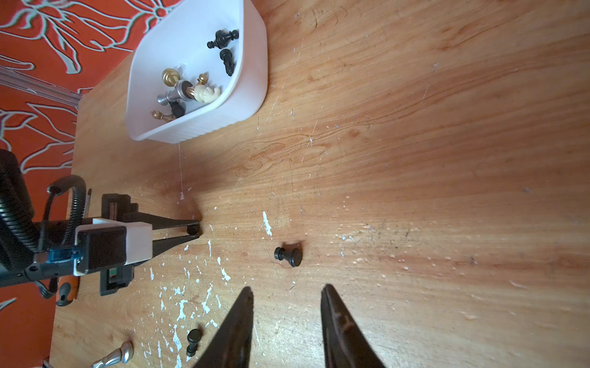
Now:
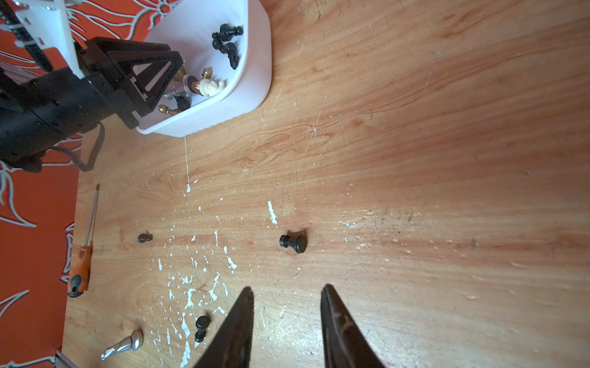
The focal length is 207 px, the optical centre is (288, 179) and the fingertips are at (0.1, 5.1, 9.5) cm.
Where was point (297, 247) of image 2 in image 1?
[292, 261]
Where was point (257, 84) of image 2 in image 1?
[253, 91]
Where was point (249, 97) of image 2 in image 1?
[245, 105]
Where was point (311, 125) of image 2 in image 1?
[307, 135]
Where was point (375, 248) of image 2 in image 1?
[371, 264]
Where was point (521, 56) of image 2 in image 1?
[519, 72]
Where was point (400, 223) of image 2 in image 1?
[398, 238]
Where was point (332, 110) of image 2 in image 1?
[328, 120]
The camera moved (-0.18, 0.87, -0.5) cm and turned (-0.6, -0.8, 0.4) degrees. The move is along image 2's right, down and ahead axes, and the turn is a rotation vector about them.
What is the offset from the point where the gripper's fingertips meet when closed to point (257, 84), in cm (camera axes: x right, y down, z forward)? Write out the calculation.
In image 1: (253, 91)
Lens distortion: small
With the camera's turn undone = (253, 91) rotated by (0.6, 0.8, -0.4) degrees = (255, 89)
Disparity in y = 89 − 84 = 5 px, too small to triangulate
Estimated depth ≈ 24.6 cm
Right of the camera ≈ -3.6 cm
Down from the camera ≈ -10.6 cm
From the fingertips = (right, down, depth) − fingertips = (-3.6, -10.6, 24.6) − (0.1, 5.1, 9.5) = (-3.7, -15.7, 15.1) cm
Between the fingers? no
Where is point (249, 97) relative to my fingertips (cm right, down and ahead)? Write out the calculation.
In image 1: (245, 105)
Lens distortion: small
With the camera's turn undone = (245, 105) rotated by (0.6, 0.8, -0.4) degrees = (247, 103)
Disparity in y = 103 − 97 = 6 px, too small to triangulate
Estimated depth ≈ 25.1 cm
Right of the camera ≈ -4.7 cm
Down from the camera ≈ -9.2 cm
From the fingertips = (right, down, depth) − fingertips = (-4.7, -9.2, 25.1) − (0.1, 5.1, 9.5) = (-4.8, -14.3, 15.6) cm
Between the fingers? no
